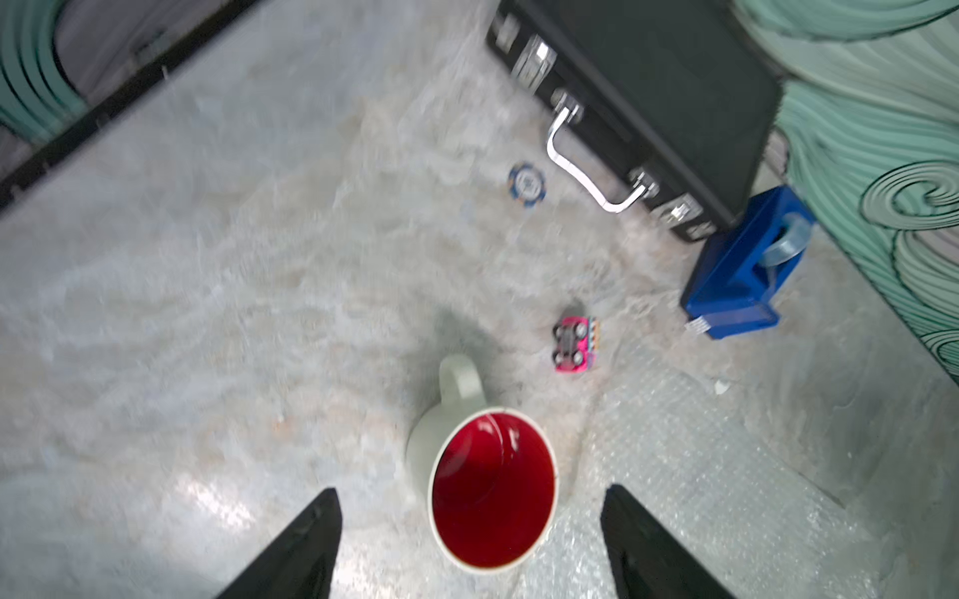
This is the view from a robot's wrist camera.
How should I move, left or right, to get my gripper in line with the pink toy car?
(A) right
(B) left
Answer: A
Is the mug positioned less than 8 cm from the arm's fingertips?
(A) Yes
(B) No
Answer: B
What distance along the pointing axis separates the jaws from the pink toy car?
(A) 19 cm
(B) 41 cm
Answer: A
